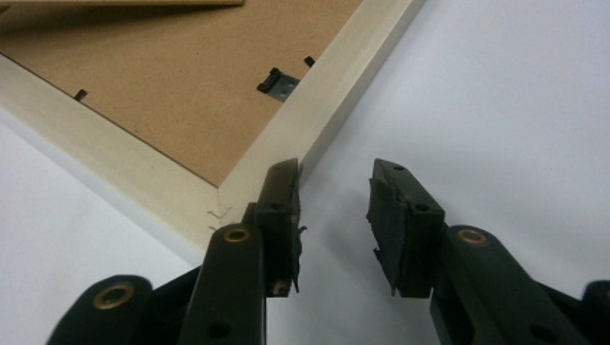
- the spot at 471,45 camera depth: 0.166 meters
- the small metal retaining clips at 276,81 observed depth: 0.143 meters
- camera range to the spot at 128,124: 0.145 meters
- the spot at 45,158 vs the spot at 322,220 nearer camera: The spot at 322,220
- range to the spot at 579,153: 0.135 meters
